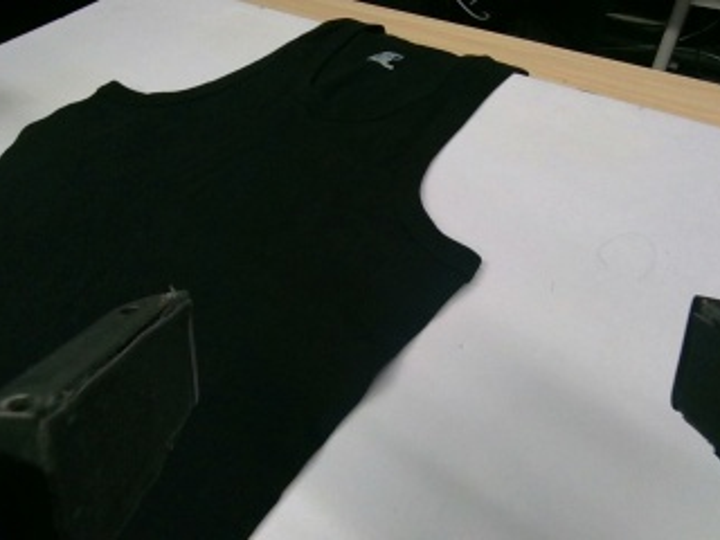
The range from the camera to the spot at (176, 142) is 374mm.
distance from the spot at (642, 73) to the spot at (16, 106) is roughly 552mm
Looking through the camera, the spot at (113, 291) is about 283mm away.
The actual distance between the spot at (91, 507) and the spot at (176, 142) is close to 352mm.
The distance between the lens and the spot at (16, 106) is 449mm.
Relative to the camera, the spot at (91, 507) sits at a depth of 61mm.
